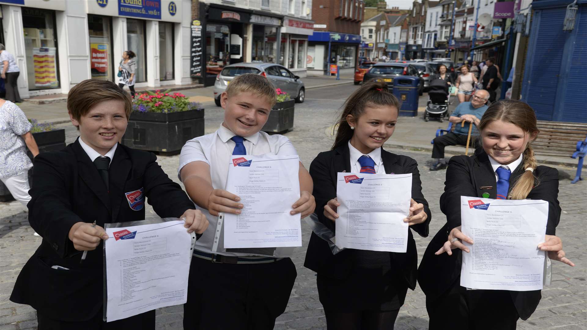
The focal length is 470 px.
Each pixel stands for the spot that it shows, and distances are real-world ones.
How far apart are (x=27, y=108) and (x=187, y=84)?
32.4 feet

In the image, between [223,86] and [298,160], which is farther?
[223,86]

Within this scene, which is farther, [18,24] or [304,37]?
[304,37]

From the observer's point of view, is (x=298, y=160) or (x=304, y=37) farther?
(x=304, y=37)

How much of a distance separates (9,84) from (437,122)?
13.4 meters

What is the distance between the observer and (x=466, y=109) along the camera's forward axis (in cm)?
902

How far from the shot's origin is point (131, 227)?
72.2 inches

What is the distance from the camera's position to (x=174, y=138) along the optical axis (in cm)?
890

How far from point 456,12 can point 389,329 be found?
235ft

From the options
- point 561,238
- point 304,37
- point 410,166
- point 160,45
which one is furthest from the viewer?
point 304,37

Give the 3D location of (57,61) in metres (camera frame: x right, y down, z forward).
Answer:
(-8.51, -3.75, 17.03)

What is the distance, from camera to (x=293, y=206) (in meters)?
2.15

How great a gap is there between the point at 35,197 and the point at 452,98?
2492cm

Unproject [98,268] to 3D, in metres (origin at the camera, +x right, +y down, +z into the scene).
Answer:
(-0.87, 0.46, 2.10)

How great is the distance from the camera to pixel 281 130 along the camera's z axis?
1196 cm

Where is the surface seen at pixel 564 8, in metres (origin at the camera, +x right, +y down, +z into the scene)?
(6.77, -3.92, 11.80)

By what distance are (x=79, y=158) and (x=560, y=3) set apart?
12996 mm

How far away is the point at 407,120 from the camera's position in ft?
50.6

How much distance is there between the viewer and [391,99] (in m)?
2.56

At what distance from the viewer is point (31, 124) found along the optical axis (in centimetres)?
688

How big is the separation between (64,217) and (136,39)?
68.1 feet

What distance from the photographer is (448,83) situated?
1797 cm

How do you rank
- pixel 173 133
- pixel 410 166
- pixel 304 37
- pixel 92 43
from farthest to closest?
1. pixel 304 37
2. pixel 92 43
3. pixel 173 133
4. pixel 410 166
